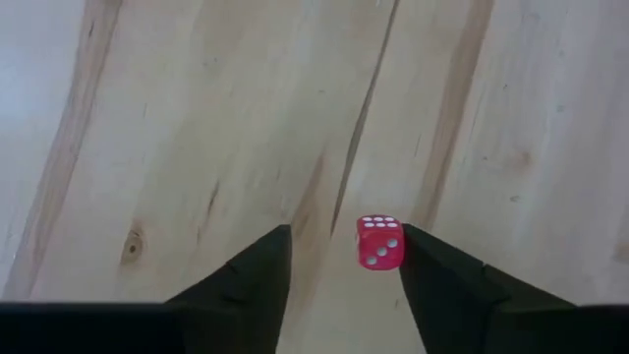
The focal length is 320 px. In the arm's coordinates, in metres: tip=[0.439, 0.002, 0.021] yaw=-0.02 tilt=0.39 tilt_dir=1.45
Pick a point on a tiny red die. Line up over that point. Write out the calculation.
Tiny red die: at (380, 231)
Going straight down, the gripper lands at: (346, 235)
Gap right in the image ~ 0.009 m
Gap up in the image ~ 0.002 m
Image right, in the arm's axes = (cos(yaw), sin(yaw)) = (cos(-0.02), sin(-0.02)) = (1.000, -0.020)
Image up, in the arm's axes = (-sin(yaw), cos(yaw)) = (0.020, 1.000)
Move = gap right * image right + gap up * image up = 0.009 * (1.000, -0.020) + 0.002 * (0.020, 1.000) = (0.009, 0.002) m
New position = tip + move = (0.439, 0.002) + (0.009, 0.002) = (0.448, 0.004) m
Length of the move = sqrt(0.009**2 + 0.002**2) = 0.009 m
Lined up already (within 0.02 m)? 0.009 < 0.02, so yes
